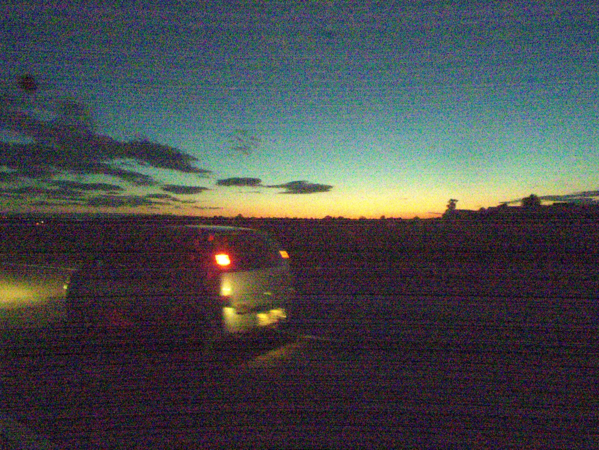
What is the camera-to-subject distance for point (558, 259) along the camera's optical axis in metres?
14.1

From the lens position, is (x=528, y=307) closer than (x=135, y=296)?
No

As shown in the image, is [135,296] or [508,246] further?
[508,246]

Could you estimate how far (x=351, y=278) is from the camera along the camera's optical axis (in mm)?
12822

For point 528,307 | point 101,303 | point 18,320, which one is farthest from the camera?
point 528,307

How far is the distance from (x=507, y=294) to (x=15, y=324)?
10433 mm

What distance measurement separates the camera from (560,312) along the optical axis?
23.1 feet

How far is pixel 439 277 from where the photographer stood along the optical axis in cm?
1204

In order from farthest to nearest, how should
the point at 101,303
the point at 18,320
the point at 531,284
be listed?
the point at 531,284
the point at 18,320
the point at 101,303

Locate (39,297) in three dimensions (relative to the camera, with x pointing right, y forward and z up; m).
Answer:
(-6.27, 8.96, -1.69)

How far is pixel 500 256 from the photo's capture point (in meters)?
15.3

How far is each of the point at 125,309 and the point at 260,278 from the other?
7.81 ft

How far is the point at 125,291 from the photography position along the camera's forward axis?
514 centimetres

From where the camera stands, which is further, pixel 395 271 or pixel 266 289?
pixel 395 271

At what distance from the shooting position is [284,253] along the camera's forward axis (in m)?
4.01

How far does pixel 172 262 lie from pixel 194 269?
2.02ft

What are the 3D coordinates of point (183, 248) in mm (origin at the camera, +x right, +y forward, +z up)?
(-1506, 4785, -290)

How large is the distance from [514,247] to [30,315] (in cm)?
1678

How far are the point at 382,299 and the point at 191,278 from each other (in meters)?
5.39

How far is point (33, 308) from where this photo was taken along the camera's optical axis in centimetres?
770

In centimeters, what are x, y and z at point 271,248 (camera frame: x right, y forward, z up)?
(-30, 401, -25)

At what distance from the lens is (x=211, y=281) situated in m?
4.27

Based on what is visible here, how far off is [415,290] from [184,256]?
721 centimetres
